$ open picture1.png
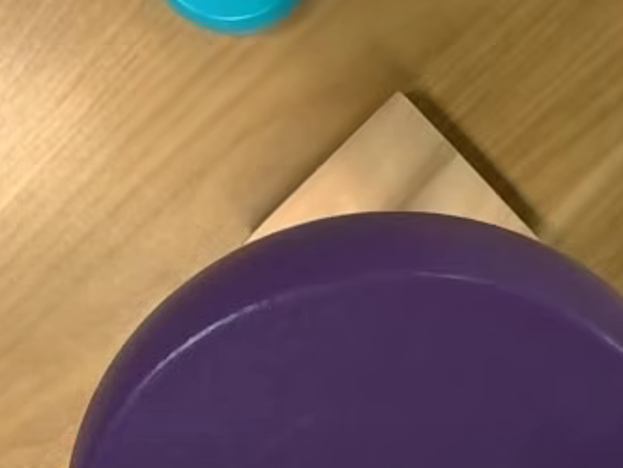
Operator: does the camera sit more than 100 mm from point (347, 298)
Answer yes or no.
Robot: No
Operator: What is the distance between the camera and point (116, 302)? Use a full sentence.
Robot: Point (116, 302) appears at a camera distance of 306 mm.
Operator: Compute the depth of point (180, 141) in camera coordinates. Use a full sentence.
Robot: From where the picture was taken, point (180, 141) is about 295 mm away.
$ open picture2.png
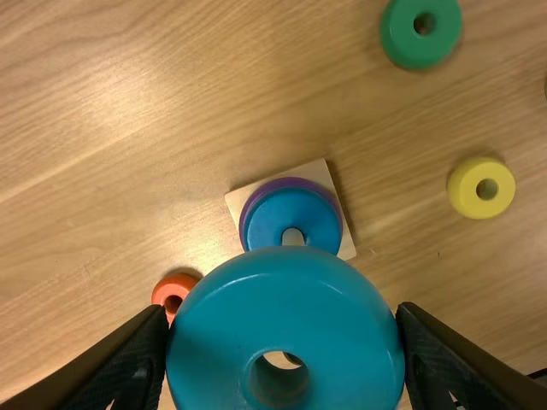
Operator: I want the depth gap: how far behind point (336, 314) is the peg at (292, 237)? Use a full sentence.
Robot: Seen from the camera, the peg at (292, 237) lies further off than point (336, 314) by about 136 mm.
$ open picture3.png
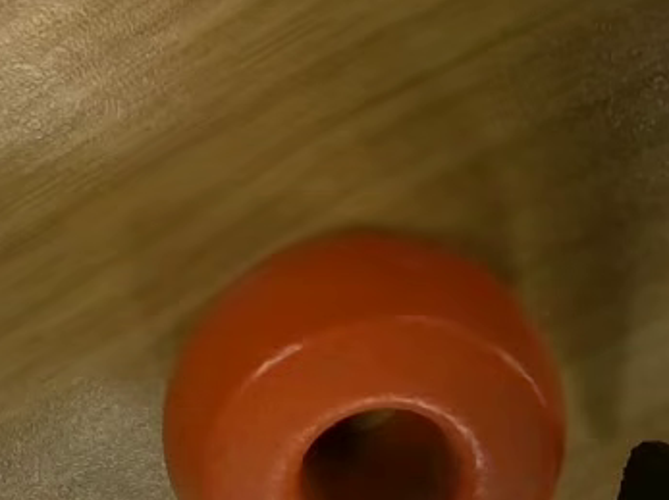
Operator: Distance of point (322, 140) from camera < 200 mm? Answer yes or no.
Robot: Yes
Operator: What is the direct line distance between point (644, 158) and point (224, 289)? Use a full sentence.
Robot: Measured in 3D, the distance from point (644, 158) to point (224, 289) is 51 mm.
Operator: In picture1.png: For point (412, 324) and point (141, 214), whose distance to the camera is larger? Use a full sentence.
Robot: Of point (412, 324) and point (141, 214), the more remote from the camera is point (141, 214).
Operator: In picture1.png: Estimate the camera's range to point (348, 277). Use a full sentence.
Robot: The distance from the camera to point (348, 277) is 71 mm.
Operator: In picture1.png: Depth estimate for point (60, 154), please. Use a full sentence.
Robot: Along the camera's viewing axis, point (60, 154) is 298 mm out.
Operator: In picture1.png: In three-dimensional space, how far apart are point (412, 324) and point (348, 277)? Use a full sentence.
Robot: A straight line from point (412, 324) to point (348, 277) would be 8 mm long.
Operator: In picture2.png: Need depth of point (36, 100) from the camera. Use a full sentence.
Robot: The camera sees point (36, 100) at a depth of 273 mm.
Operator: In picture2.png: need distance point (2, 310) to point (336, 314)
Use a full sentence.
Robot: The real-world distance between point (2, 310) and point (336, 314) is approximately 358 mm.
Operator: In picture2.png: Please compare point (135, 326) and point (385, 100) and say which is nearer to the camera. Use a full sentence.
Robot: Point (135, 326) and point (385, 100) differ in depth, and the closer of them is point (135, 326).
